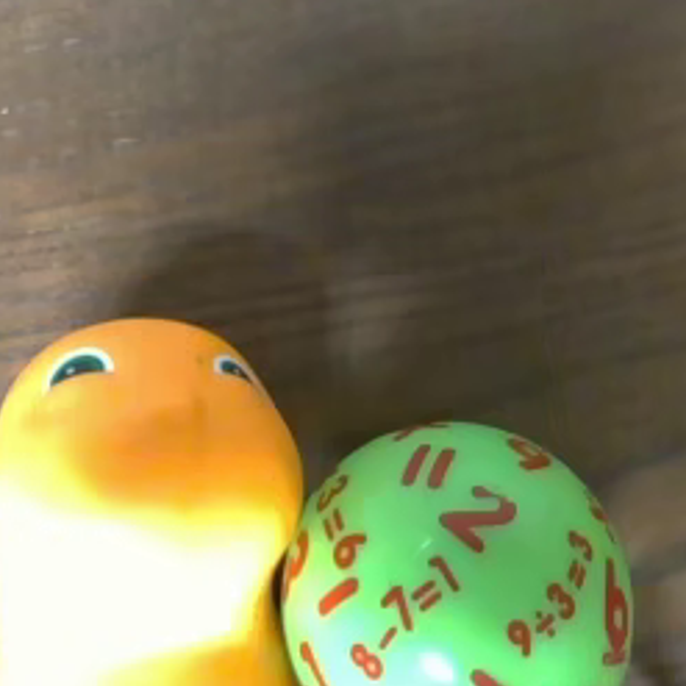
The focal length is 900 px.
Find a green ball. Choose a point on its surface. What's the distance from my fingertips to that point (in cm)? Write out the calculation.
Where the fingertips would meet: at (353, 568), depth ≈ 9.5 cm
Green ball: at (459, 617), depth ≈ 14.4 cm
Ahead = object depth - fingertip depth = 14.4 - 9.5 = 4.9 cm
Right of the fingertips ≈ 1.7 cm
Down from the fingertips ≈ 2.6 cm
Straight-line distance = √(ahead² + right² + down²) = √(4.9² + 1.7² + 2.6²) = 5.8 cm
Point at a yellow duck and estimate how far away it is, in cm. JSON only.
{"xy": [145, 465], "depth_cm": 15.3}
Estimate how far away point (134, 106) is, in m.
0.24
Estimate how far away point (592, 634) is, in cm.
15.0
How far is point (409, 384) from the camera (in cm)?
21.8
